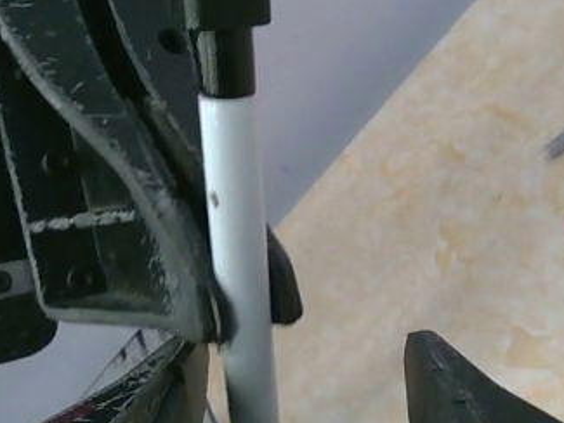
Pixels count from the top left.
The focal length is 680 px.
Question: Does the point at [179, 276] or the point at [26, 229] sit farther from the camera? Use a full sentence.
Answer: Given the point at [179, 276] and the point at [26, 229], the farther one from the lens is the point at [26, 229].

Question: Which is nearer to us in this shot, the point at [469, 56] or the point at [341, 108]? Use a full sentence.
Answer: Comparing the point at [469, 56] and the point at [341, 108], the smaller distance from the camera belongs to the point at [469, 56].

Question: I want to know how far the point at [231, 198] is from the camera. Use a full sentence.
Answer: The point at [231, 198] lies at roughly 11.3 cm from the camera.

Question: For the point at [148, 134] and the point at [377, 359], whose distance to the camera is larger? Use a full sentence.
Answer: Depth comparison of the point at [148, 134] and the point at [377, 359]: the farther is the point at [377, 359].

